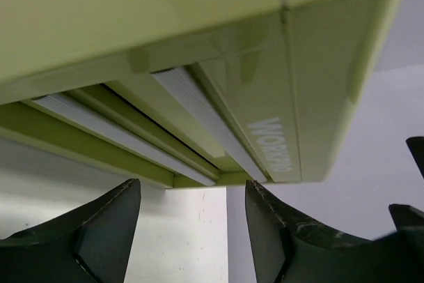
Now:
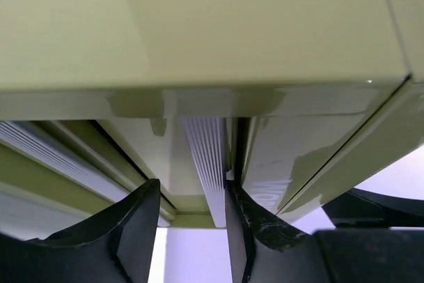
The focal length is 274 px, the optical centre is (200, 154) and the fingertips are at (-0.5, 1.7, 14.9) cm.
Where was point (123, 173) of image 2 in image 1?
[153, 135]
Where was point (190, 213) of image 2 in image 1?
[232, 172]
